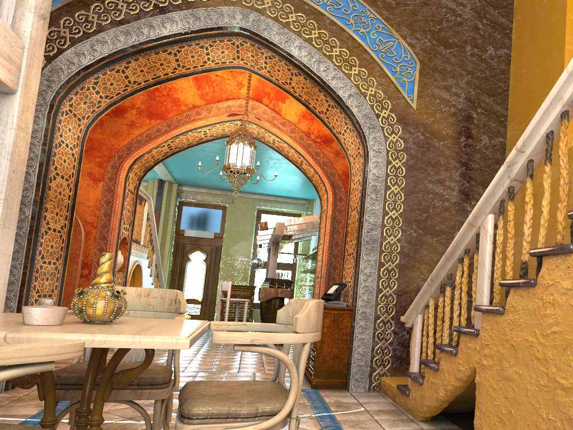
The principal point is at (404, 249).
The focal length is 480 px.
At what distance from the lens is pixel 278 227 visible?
388 inches

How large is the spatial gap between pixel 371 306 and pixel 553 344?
3542 millimetres

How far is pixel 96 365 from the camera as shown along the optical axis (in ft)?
7.84

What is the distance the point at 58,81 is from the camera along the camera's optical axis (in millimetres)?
5215

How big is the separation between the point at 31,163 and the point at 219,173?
8890mm

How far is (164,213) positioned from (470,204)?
1187cm

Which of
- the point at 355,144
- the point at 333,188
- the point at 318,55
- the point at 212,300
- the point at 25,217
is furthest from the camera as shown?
the point at 212,300

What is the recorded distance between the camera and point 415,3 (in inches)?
263

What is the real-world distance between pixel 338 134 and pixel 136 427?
4630 mm

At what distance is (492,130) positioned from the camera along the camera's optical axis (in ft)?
22.7

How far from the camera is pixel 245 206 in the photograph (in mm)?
16327

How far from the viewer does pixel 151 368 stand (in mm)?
3050

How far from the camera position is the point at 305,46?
606 cm

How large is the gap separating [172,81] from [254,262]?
7.17 m

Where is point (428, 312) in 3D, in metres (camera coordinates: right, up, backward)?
(0.29, -0.66, -5.01)

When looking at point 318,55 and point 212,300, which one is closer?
point 318,55

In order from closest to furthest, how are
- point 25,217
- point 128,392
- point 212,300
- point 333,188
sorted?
point 128,392 < point 25,217 < point 333,188 < point 212,300

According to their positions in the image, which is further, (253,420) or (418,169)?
(418,169)

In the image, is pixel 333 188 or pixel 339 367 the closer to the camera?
pixel 339 367

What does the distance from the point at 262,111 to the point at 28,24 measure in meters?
5.62

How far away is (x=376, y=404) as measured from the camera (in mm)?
5336

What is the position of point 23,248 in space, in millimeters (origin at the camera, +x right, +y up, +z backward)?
(-3973, 9, -5006)

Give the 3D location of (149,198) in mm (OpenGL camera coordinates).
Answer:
(-5592, 1121, -10549)
